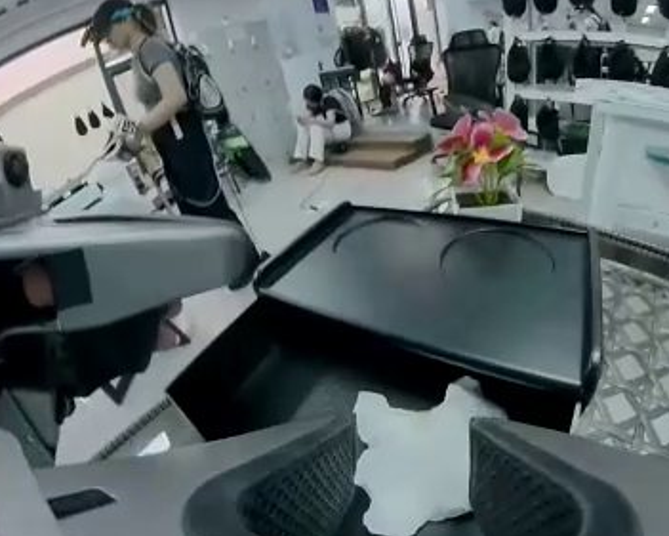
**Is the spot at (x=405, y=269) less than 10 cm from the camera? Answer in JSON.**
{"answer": false}

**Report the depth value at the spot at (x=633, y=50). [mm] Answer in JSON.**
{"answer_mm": 758}

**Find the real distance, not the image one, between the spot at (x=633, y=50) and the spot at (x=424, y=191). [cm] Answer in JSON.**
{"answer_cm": 158.1}

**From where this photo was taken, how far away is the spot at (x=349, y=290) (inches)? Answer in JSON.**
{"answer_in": 8.0}

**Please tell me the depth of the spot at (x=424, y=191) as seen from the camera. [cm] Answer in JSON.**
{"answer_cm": 202.3}

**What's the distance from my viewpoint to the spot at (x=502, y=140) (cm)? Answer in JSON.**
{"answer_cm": 21.8}

